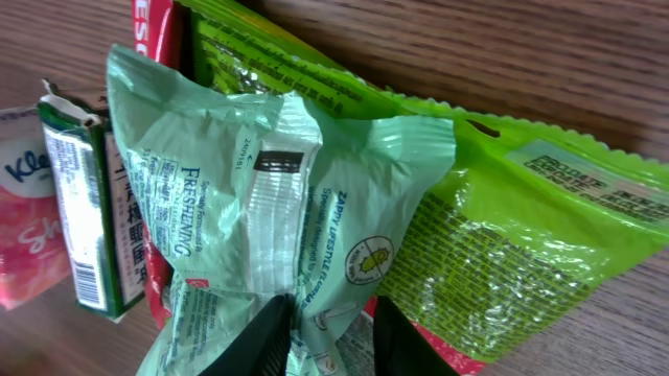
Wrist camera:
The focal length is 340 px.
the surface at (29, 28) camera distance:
142 mm.
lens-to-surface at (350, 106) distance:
91 mm.
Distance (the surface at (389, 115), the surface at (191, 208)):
56 mm.
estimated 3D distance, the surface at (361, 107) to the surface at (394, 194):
28 mm.
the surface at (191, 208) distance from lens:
83 mm.
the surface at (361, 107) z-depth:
90 mm.
